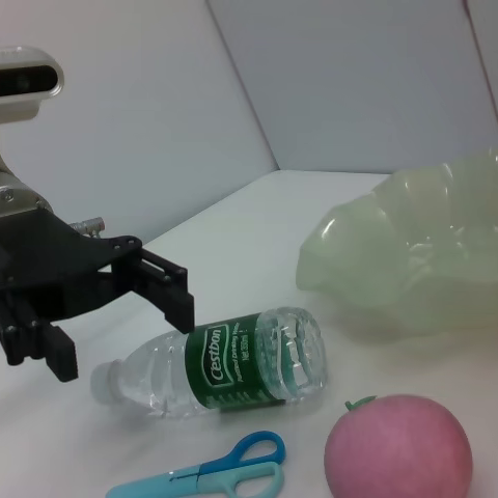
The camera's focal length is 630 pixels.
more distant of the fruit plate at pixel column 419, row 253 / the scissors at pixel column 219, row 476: The fruit plate
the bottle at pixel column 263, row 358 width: 5.6 centimetres
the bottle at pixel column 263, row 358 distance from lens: 40.2 centimetres
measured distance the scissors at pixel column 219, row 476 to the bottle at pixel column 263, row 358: 7.6 centimetres
